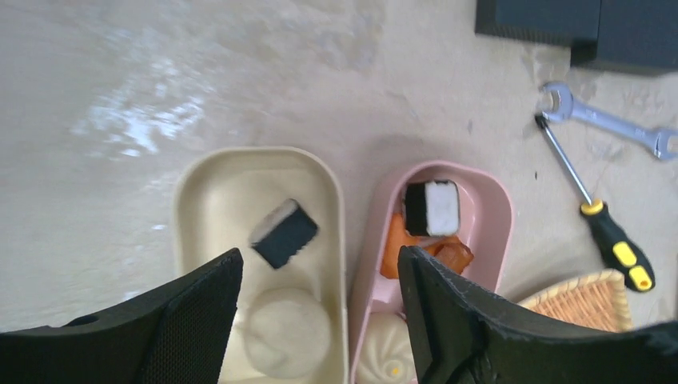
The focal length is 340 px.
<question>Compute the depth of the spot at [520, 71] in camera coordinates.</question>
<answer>Roughly 29.4 centimetres.</answer>
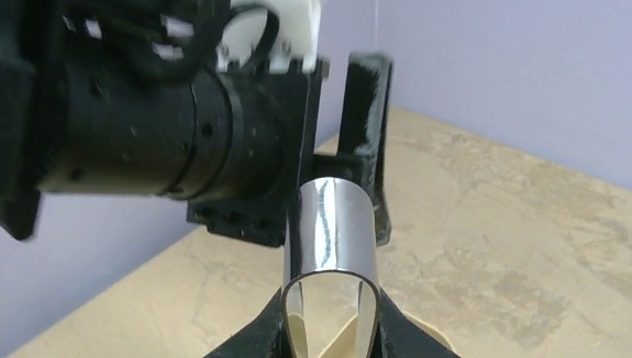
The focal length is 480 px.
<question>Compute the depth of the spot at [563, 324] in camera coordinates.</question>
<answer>Roughly 43.4 centimetres.</answer>
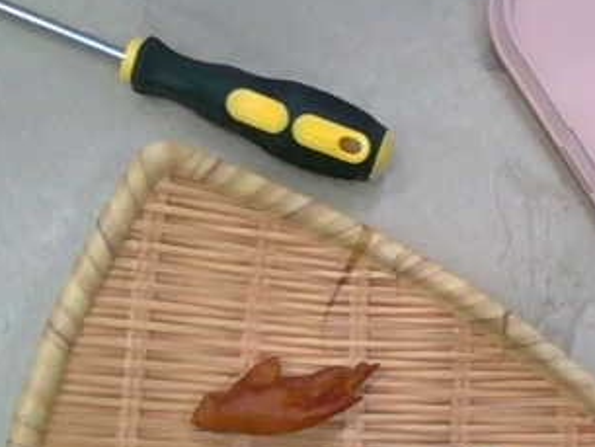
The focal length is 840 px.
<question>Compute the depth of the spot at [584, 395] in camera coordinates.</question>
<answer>Roughly 27.9 centimetres.</answer>
